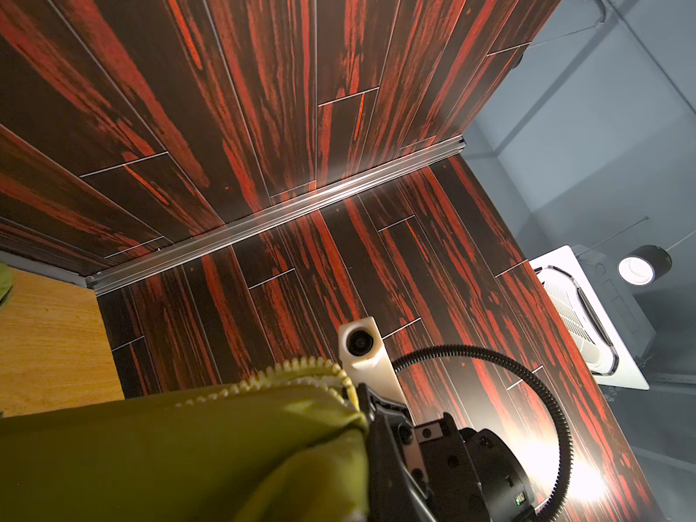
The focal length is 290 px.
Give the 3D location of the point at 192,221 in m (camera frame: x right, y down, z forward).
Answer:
(-0.312, -0.073, 0.610)

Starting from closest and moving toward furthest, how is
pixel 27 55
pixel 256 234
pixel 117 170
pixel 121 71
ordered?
pixel 27 55, pixel 121 71, pixel 117 170, pixel 256 234

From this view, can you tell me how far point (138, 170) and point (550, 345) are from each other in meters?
0.897

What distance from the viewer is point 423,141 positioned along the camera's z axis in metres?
0.746

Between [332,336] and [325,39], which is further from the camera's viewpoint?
[332,336]

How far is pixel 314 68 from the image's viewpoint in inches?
15.87

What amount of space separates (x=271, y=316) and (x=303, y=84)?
0.438m

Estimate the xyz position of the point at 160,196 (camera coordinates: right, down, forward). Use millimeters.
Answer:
(-308, -98, 500)

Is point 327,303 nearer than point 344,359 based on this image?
No

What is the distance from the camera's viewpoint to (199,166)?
0.475 meters

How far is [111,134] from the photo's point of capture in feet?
1.199

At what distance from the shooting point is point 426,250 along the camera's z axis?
73.6cm

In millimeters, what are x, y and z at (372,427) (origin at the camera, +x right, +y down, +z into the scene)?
(7, 47, 87)

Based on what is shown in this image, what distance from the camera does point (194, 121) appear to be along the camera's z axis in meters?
0.396

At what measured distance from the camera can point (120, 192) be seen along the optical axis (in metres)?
0.455

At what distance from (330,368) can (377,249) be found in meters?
0.627

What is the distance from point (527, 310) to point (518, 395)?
19.4 cm

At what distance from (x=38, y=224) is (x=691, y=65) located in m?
2.950

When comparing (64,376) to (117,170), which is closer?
(117,170)

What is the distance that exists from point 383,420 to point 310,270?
24.33 inches

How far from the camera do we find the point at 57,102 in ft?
1.021

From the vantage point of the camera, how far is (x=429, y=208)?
0.771m

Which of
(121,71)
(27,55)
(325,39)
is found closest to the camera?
(27,55)
